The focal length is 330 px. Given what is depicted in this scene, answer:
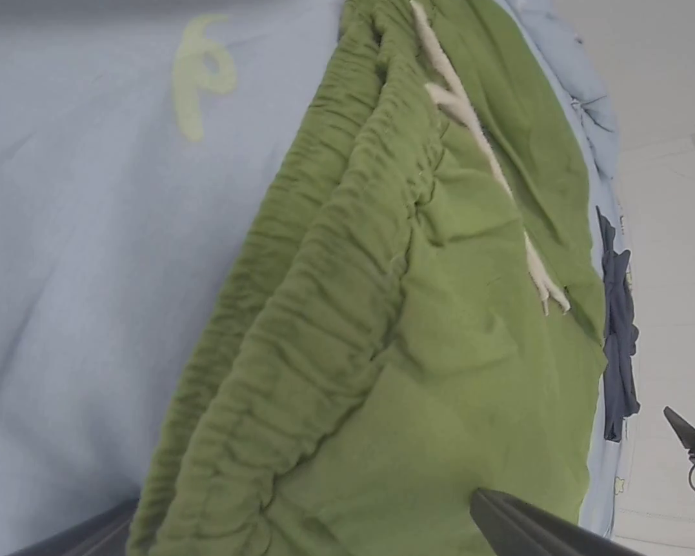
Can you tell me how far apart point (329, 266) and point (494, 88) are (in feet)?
0.551

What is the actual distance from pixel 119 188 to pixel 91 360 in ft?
0.140

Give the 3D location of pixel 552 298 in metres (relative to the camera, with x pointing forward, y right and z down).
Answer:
(0.245, 0.162, 0.011)

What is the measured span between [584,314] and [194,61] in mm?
378

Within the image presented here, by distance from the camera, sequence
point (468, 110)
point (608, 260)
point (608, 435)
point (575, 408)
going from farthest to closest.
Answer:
point (608, 260) > point (608, 435) > point (575, 408) > point (468, 110)

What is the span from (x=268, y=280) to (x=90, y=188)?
1.99 inches

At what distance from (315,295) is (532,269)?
179mm

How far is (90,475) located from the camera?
0.175ft

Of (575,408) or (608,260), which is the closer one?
(575,408)

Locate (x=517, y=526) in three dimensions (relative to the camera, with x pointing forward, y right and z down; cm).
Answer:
(6.5, 4.5, 6.0)

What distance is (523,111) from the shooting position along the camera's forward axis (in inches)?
7.58

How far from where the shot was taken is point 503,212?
0.450 feet

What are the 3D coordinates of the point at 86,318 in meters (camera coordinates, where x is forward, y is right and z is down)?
(0.062, -0.059, 0.007)

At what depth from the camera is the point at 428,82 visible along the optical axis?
13.2cm

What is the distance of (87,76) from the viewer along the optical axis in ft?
0.227

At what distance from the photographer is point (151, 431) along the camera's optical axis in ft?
0.217

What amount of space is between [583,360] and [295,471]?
38.9 centimetres

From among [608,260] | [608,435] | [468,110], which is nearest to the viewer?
[468,110]

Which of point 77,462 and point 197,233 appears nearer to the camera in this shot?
point 77,462

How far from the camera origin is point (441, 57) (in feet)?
0.466

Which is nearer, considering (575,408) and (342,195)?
(342,195)

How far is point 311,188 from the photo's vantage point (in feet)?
0.311

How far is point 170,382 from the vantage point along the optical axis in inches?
2.84
